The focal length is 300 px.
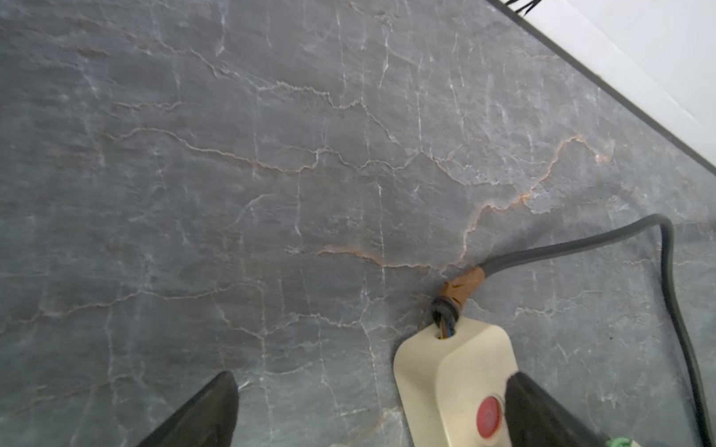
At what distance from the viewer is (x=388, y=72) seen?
15.3 centimetres

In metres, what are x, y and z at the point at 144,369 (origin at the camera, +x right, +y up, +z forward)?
(-0.070, -0.045, 0.103)

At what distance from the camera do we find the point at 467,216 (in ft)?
0.542

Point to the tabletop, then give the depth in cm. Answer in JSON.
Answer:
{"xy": [272, 175], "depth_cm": 12.5}

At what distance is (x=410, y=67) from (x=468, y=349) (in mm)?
135

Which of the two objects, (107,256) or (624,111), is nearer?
(107,256)

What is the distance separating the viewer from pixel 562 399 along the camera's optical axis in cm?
18.1

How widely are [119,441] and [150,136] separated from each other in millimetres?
94

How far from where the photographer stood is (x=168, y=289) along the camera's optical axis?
10.8 cm

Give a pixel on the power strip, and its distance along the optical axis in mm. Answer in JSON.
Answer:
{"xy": [456, 387], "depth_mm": 117}

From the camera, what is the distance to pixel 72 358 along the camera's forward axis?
0.097 metres

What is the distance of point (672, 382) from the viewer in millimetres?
234

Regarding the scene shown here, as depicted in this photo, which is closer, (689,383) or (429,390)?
(429,390)

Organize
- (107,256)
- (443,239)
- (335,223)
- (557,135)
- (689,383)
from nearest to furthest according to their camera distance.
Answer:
(107,256)
(335,223)
(443,239)
(557,135)
(689,383)

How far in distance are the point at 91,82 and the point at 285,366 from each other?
0.383 ft

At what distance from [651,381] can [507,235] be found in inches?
7.09

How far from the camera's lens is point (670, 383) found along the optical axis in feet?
0.767

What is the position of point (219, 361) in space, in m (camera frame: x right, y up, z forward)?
(-0.050, -0.047, 0.112)

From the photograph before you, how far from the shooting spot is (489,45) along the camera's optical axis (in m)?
0.186
